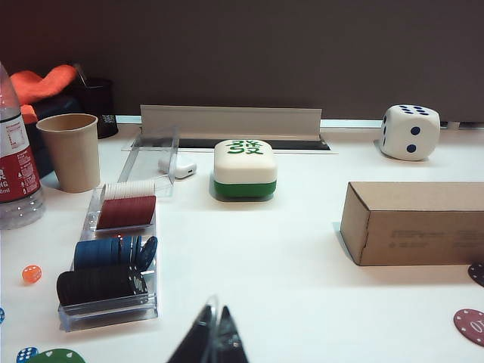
From one end to the other, the paper cup is roughly 10.9 cm.
Between the paper cup and the box, the object deeper in the scene is the paper cup.
